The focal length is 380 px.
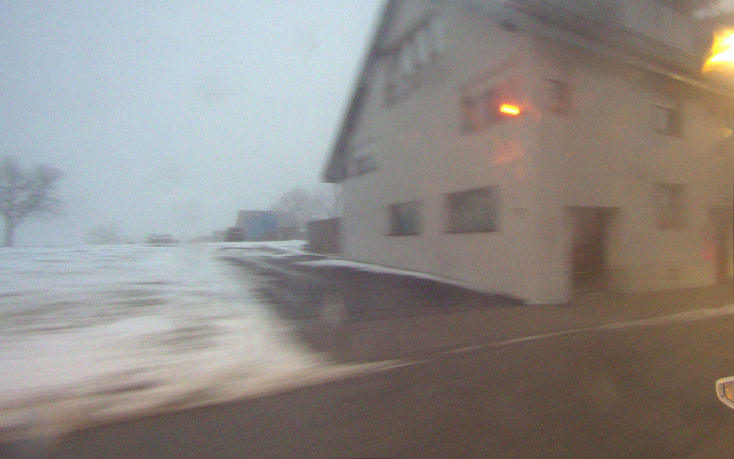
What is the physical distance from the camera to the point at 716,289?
10.7 metres

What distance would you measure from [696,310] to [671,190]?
5405 millimetres

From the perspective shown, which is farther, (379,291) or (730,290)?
(730,290)

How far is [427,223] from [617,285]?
17.5 ft

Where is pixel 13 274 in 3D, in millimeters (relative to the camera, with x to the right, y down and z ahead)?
(-8650, 993, 9144)

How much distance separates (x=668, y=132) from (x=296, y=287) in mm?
11787

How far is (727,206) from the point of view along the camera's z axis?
11.8 metres

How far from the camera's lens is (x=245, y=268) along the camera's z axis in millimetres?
14372

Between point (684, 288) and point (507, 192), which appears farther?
point (684, 288)

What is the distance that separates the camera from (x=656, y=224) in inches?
428

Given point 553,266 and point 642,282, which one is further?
point 642,282

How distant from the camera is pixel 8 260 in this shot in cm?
1320

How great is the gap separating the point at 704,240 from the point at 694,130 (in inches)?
134

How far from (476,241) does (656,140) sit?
20.4 feet

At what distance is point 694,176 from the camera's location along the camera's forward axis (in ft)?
38.9

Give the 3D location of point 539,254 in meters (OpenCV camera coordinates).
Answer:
(3.71, 0.48, 8.25)

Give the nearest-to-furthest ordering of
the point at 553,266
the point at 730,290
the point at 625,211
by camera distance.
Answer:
1. the point at 553,266
2. the point at 625,211
3. the point at 730,290

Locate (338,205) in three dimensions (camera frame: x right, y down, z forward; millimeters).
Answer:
(-1505, -1219, 17773)

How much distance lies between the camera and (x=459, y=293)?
902cm

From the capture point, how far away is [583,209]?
31.6 ft

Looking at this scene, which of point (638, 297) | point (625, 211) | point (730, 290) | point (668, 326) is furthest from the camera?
point (730, 290)

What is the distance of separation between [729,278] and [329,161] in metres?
15.6

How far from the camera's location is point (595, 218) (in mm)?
10162
